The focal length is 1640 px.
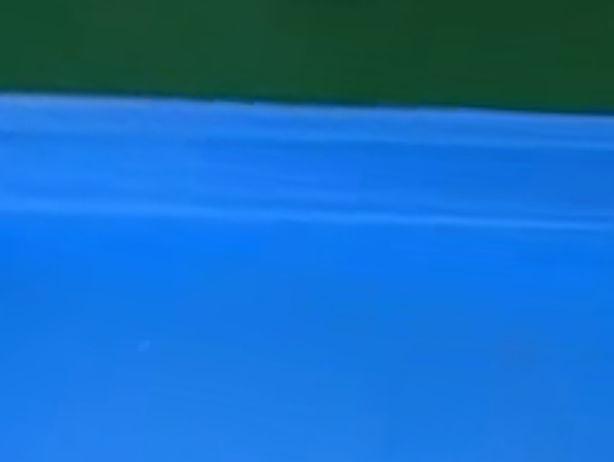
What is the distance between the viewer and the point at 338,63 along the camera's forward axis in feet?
2.840

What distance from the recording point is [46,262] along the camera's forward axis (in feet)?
1.684

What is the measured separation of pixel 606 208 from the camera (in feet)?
1.713

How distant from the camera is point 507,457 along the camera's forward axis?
0.505 m

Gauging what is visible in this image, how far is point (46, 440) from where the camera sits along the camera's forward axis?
50.1 centimetres

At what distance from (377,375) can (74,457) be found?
0.320 ft

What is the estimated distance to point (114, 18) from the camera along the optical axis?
923 millimetres

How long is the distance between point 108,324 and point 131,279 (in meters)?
0.016

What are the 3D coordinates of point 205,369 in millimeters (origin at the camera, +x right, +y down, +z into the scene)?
(-32, 44, 517)

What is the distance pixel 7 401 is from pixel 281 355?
87 mm

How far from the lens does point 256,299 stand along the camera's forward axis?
522 millimetres

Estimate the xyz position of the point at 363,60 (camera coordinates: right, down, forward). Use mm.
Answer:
(29, -89, 862)

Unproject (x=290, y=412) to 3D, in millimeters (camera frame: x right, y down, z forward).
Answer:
(-6, 57, 515)

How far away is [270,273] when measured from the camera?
523 mm

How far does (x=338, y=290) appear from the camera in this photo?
523 mm
